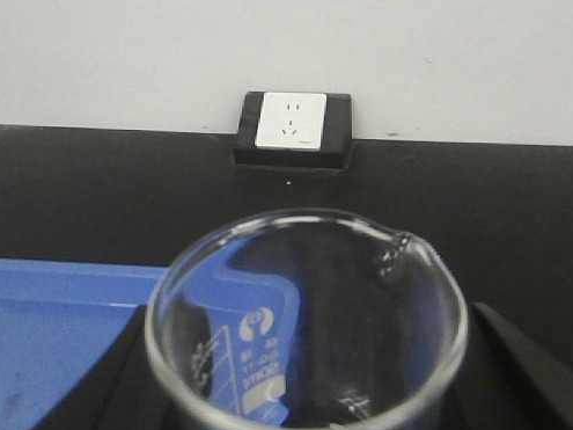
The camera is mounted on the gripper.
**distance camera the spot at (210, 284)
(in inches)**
4.5 in

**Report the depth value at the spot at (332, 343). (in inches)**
4.0 in

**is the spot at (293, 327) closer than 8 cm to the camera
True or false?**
false

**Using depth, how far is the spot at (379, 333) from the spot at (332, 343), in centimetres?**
1.9 cm

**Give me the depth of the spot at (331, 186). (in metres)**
0.696 m

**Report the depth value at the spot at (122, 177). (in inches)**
29.3 in

